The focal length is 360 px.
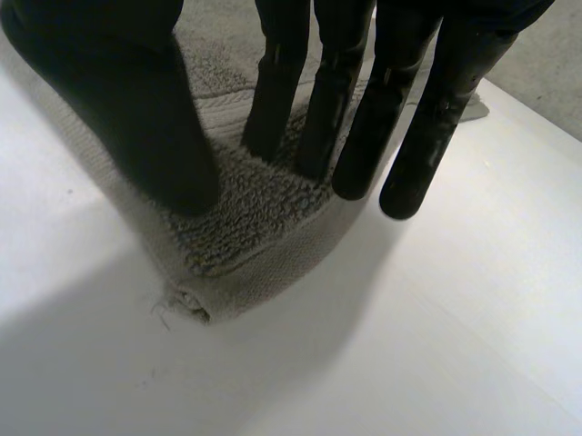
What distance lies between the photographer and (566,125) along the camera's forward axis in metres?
0.531

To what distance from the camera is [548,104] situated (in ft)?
1.750

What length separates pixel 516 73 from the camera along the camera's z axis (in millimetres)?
540

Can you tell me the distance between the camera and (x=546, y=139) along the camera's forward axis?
47.0 centimetres

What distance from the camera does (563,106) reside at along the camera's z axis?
52.5 centimetres

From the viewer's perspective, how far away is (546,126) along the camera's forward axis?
50.3 cm

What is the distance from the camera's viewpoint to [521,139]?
0.435 m
